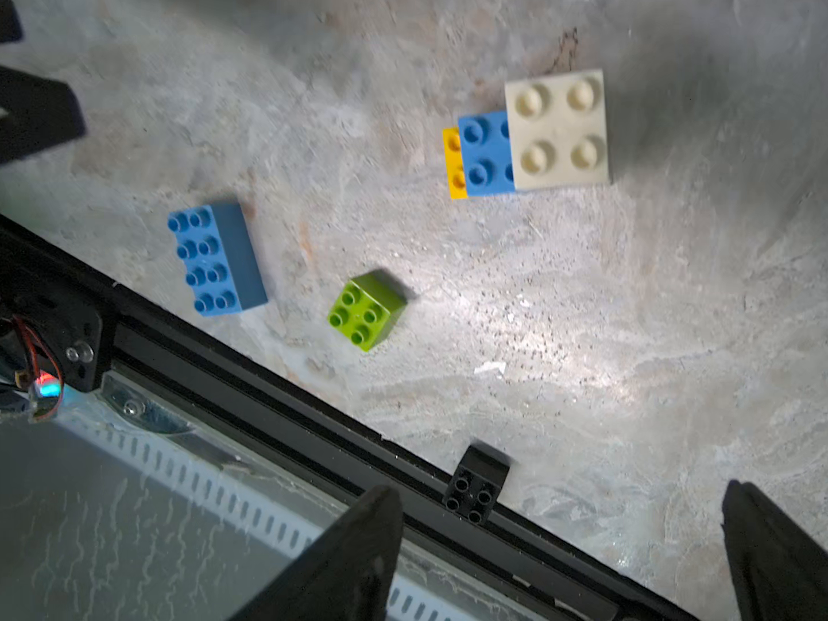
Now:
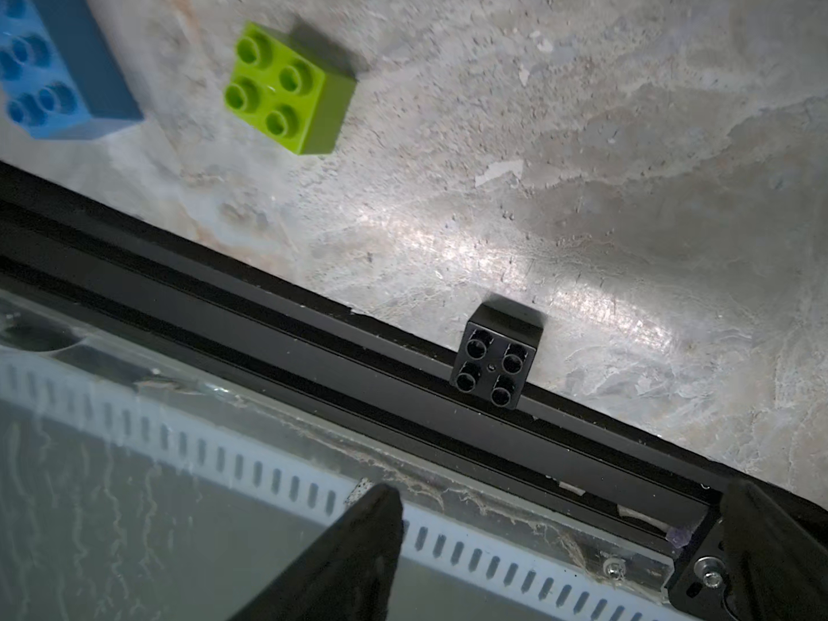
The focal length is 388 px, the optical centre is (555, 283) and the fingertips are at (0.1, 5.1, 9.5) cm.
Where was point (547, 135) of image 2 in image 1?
[522, 351]
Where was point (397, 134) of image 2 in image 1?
[428, 336]
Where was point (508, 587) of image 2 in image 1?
out of view
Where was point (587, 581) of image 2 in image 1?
out of view
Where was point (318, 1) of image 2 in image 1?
[390, 258]
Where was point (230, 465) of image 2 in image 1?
[275, 530]
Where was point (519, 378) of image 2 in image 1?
[489, 504]
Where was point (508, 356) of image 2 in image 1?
[482, 491]
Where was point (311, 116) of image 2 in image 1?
[378, 332]
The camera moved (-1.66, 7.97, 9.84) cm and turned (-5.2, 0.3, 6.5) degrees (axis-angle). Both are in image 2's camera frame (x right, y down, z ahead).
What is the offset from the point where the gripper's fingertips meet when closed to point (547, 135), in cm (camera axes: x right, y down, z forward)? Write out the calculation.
In image 1: (522, 351)
Lens distortion: small, but non-square pixels can throw off triangulation
Depth ≈ 16.4 cm
Right of the camera ≈ -0.3 cm
Down from the camera ≈ -5.8 cm
From the fingertips = (right, down, depth) - fingertips = (-0.3, -5.8, 16.4) - (0.1, 5.1, 9.5) = (-0.4, -10.9, 6.9) cm
Between the fingers? no
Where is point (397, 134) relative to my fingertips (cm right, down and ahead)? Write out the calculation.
In image 1: (428, 336)
Lens distortion: small, but non-square pixels can throw off triangulation
Depth ≈ 16.8 cm
Right of the camera ≈ -6.9 cm
Down from the camera ≈ -6.0 cm
From the fingertips = (right, down, depth) - fingertips = (-6.9, -6.0, 16.8) - (0.1, 5.1, 9.5) = (-7.0, -11.1, 7.3) cm
Between the fingers? no
